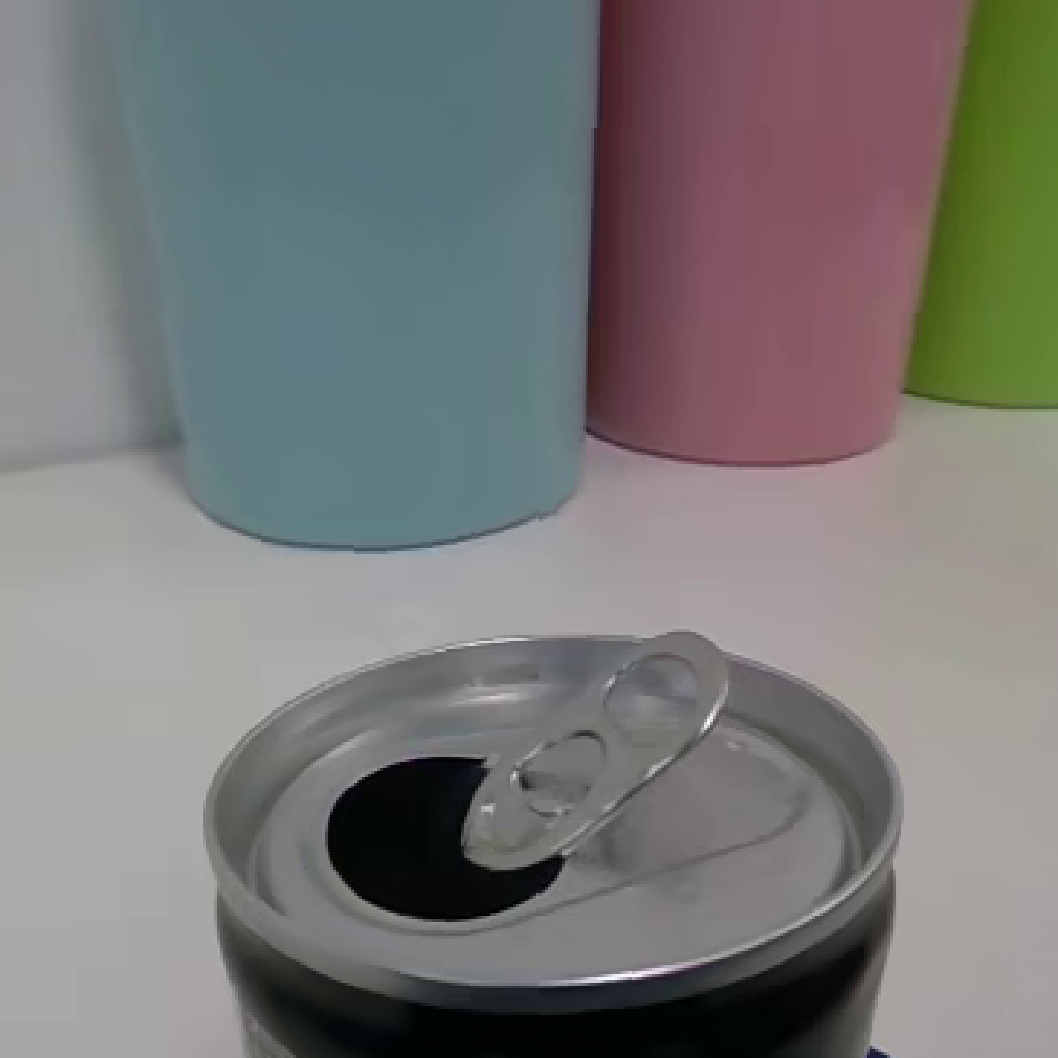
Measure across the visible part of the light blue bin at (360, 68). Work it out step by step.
Actual size: about 14.1 cm
Opposite edges: (140, 152), (592, 152)
Size in the image = 592 - 140 = 452 px
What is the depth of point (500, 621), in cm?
35.1
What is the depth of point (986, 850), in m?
0.258
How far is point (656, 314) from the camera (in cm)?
44.7
